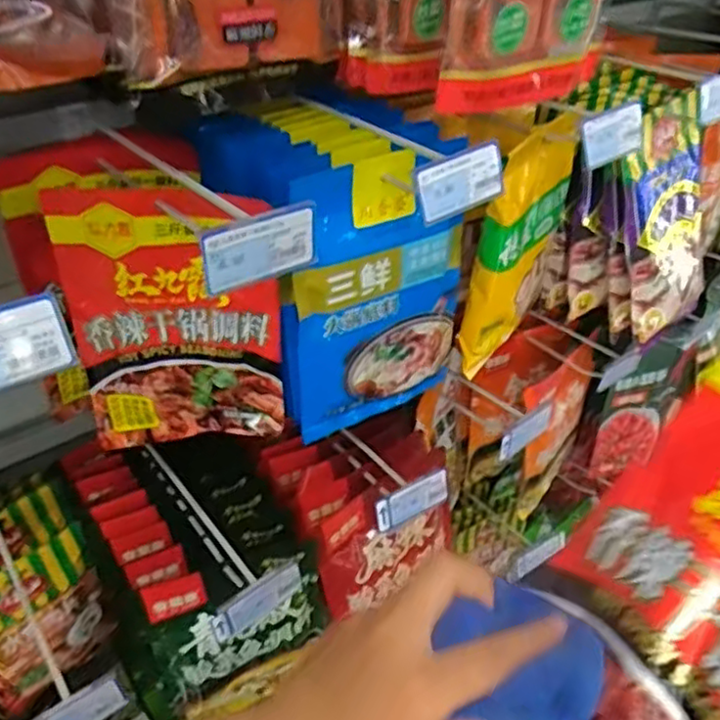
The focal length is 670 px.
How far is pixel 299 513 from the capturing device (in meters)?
0.747

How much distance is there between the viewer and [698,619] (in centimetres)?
28.2

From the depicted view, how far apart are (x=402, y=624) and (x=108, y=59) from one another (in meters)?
0.495

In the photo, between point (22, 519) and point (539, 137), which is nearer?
point (539, 137)

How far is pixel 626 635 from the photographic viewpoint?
298 millimetres

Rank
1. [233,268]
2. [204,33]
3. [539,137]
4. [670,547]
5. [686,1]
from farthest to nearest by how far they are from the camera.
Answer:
[686,1], [539,137], [204,33], [233,268], [670,547]

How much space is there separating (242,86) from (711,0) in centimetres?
105.3

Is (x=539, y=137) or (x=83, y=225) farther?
(x=539, y=137)

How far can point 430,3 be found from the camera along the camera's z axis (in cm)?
55.8

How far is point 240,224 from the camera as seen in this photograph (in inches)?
15.77

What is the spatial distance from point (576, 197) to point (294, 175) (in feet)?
1.275

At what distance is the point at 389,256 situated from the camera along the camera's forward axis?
61.4 cm

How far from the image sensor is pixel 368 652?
27.9cm

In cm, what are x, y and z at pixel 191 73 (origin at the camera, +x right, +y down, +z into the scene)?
(-12.5, -21.3, 49.6)

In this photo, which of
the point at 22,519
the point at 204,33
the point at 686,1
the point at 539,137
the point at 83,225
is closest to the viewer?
the point at 204,33

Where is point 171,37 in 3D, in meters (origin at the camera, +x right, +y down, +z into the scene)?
(-0.137, -0.235, 0.486)

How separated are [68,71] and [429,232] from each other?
1.089ft

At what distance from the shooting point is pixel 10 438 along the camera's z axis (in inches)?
31.78

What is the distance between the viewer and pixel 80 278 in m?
0.581

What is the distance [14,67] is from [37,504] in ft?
1.584

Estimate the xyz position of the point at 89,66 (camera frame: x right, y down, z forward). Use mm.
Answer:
(-219, -238, 541)

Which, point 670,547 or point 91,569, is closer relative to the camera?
point 670,547

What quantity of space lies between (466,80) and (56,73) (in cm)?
32.5
